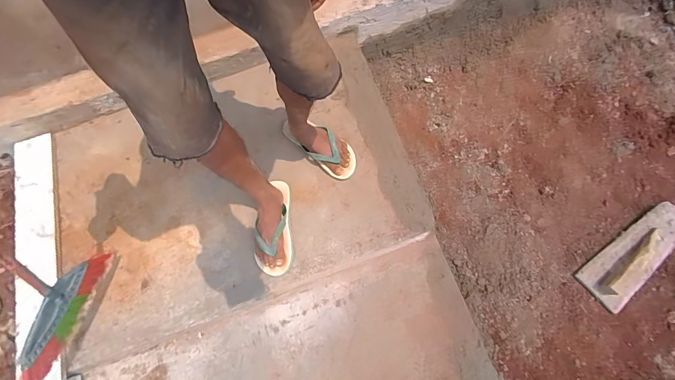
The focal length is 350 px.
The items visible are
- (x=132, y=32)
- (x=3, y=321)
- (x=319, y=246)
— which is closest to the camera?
(x=132, y=32)

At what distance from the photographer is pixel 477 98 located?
137.8cm

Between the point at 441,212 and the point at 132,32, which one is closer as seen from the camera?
the point at 132,32

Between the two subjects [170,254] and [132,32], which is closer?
[132,32]

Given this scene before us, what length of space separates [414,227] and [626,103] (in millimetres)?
1089

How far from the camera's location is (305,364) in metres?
1.040

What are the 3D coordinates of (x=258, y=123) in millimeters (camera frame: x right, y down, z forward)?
(-265, -228, 1214)

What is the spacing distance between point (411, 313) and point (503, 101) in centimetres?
91.9

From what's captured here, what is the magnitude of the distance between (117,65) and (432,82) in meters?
1.164

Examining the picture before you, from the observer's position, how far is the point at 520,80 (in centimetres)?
142.0

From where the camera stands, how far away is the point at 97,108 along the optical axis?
121.9cm

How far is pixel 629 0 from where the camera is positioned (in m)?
1.500

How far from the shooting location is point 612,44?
4.631ft

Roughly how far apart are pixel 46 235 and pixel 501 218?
58.13 inches

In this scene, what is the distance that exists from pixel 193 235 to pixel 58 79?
2.280 feet

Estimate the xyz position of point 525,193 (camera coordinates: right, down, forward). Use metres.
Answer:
(0.698, 0.013, 1.260)

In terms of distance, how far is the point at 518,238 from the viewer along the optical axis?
121.8 cm

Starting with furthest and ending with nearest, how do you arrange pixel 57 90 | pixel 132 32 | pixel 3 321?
pixel 3 321 > pixel 57 90 > pixel 132 32

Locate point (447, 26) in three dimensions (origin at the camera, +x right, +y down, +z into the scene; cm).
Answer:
(44.9, -66.7, 138.6)

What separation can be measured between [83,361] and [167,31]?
978 mm

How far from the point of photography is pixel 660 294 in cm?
111.7

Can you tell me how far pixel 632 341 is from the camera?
1109 millimetres

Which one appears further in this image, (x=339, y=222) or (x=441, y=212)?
(x=441, y=212)
